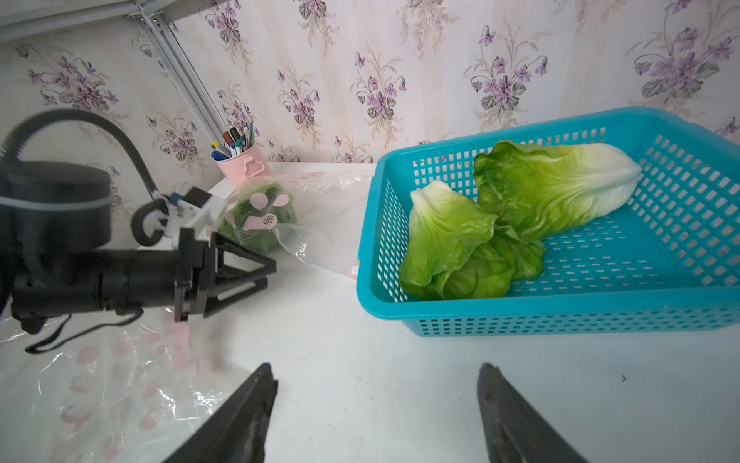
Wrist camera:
How far forward, along the gripper's axis, is the basket at x=643, y=271 from the tips of the jaws? Report lengths in cm. No need to be exact. Write numbers in words.
Answer: Seventeen centimetres
Relative to the gripper, how far over to the left or right is the cabbage at x=548, y=188? Report lengths in cm. No need to be exact. Write numbers in words.
Answer: Right by twenty centimetres
Please say whether the basket at x=643, y=271 lies to the right of the robot's hand.
Answer: Yes
The cabbage at x=548, y=188 — how far ahead of the fingertips along the approach axis? Report lengths in cm. No need to be exact. Write numbers in words.
Answer: Twenty-three centimetres
